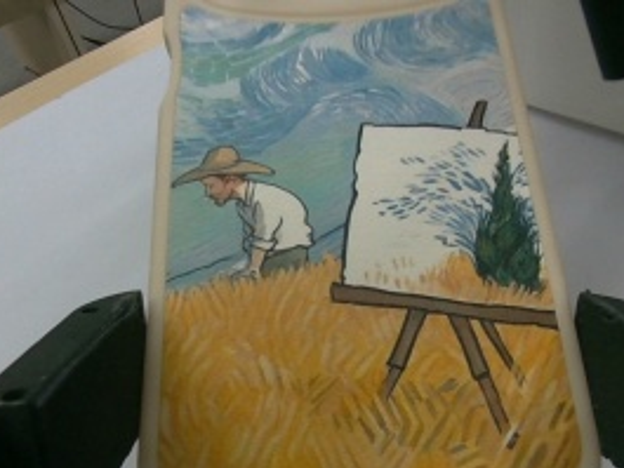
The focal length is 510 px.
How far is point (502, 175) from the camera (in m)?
0.097
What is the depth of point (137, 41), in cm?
50.2
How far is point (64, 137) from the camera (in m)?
0.370
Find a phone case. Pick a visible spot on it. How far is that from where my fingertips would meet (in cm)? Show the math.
Where the fingertips would meet: at (358, 316), depth: about 11.4 cm
Phone case: at (368, 417), depth: about 8.0 cm
Forward = object depth - fingertip depth = 8.0 - 11.4 = -3.4 cm
Right of the fingertips: about -0.1 cm
Down from the fingertips: about 1.4 cm
Distance = sqrt(forward^2 + right^2 + down^2) = sqrt((-3.4)^2 + (-0.1)^2 + 1.4^2) = 3.7 cm
